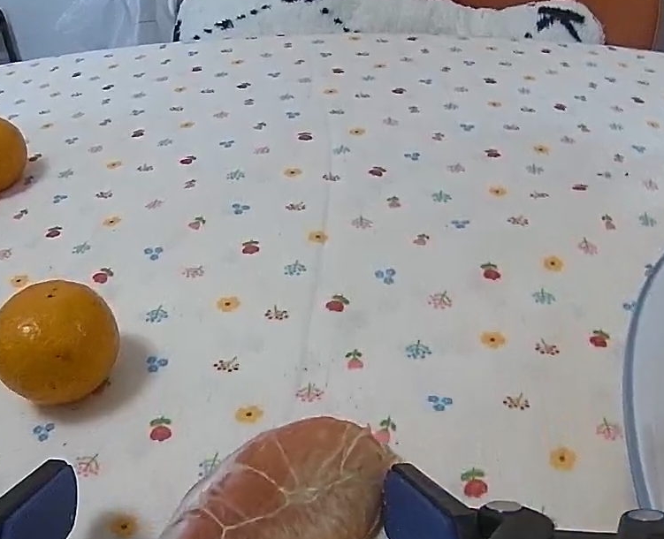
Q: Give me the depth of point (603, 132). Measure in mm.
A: It's 314 mm away.
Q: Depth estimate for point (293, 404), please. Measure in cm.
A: Somewhere near 18.8 cm.
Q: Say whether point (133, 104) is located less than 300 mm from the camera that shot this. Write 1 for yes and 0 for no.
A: 0
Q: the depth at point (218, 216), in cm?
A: 26.3 cm.
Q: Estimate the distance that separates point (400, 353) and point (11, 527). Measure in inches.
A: Close to 5.2 in.
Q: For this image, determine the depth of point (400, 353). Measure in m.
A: About 0.202 m from the camera.
